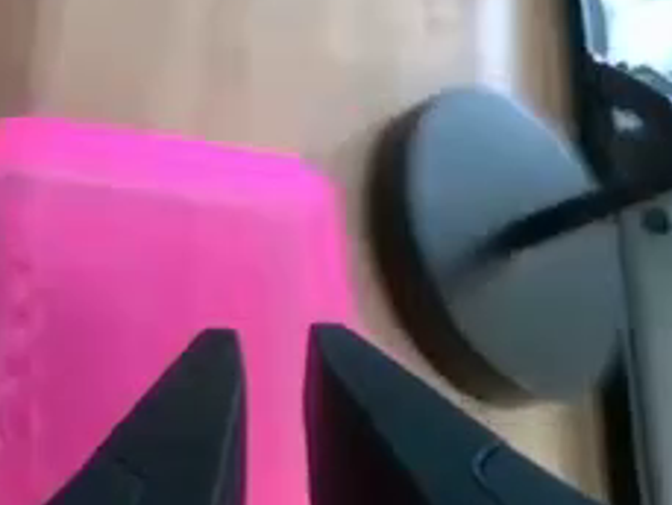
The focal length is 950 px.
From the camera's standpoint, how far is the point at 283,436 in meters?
0.35

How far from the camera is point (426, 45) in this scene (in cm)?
49.0

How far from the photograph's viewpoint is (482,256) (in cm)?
42.6

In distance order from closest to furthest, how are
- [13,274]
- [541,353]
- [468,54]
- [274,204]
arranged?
[13,274]
[274,204]
[541,353]
[468,54]

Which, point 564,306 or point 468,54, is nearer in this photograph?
point 564,306

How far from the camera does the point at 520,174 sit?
46.3 centimetres

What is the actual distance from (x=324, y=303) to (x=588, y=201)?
5.04 inches

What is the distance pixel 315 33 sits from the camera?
433mm

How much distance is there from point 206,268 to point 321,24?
0.484 feet

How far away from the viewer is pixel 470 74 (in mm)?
510

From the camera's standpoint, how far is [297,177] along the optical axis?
1.234 feet

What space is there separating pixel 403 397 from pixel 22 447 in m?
0.22

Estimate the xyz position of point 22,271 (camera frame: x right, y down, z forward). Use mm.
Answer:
(-100, 6, 293)

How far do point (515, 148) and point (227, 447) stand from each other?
15.96 inches

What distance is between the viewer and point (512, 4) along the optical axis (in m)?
0.56

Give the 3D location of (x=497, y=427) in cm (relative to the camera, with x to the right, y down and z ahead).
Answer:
(6.7, 7.5, 43.5)

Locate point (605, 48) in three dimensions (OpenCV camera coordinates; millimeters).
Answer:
(155, -121, 592)

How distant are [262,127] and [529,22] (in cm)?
23.8

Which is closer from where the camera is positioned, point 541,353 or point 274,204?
point 274,204

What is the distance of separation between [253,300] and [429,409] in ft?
0.91

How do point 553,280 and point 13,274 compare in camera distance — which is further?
point 553,280

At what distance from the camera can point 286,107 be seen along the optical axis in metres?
0.41

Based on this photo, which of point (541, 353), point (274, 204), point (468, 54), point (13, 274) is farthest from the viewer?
point (468, 54)
